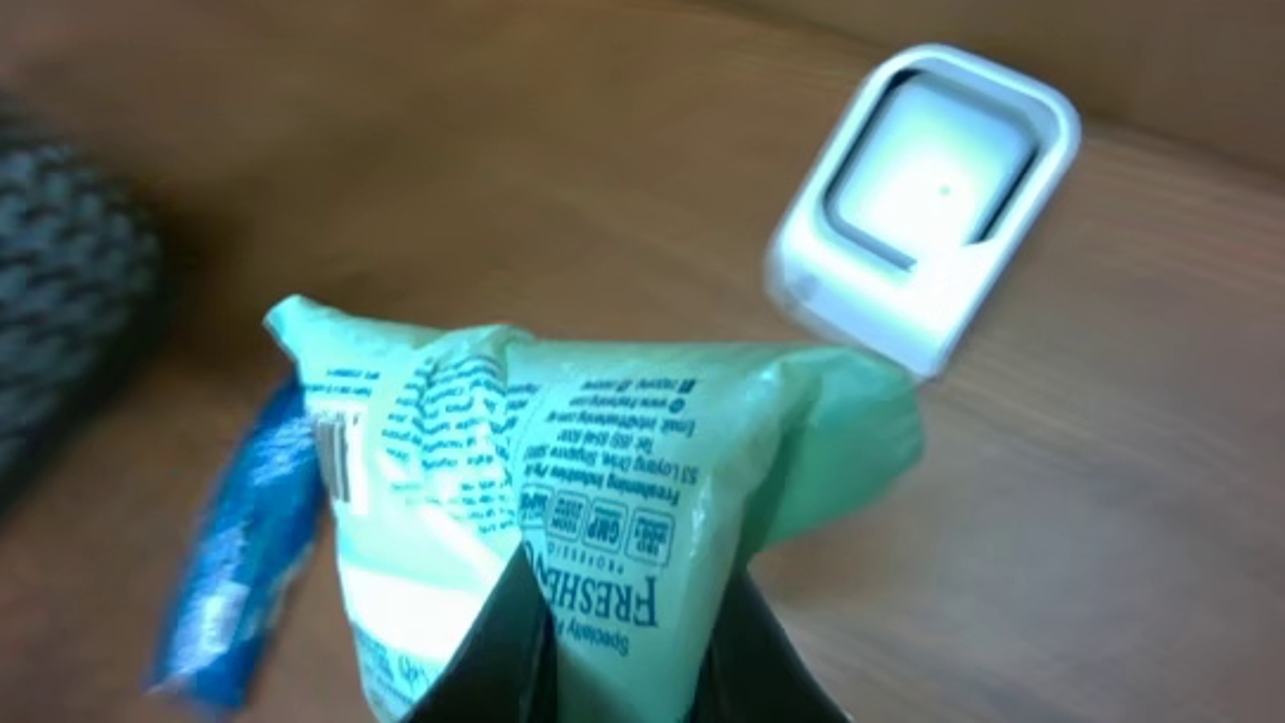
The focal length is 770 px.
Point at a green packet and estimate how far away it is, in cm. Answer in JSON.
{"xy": [641, 458], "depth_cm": 7.4}
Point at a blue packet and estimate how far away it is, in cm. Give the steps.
Pixel: (257, 536)
Edge pixels: (202, 525), (299, 569)
Span in pixels = √((299 - 202)² + (569 - 525)²) = 107 px
Real span ≈ 6.2 cm
Distance = focal length × real span / span in pixels = 770 × 6.2 / 107 = 44.6 cm
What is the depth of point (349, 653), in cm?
40.9
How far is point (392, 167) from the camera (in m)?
0.52
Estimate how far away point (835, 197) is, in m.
0.34
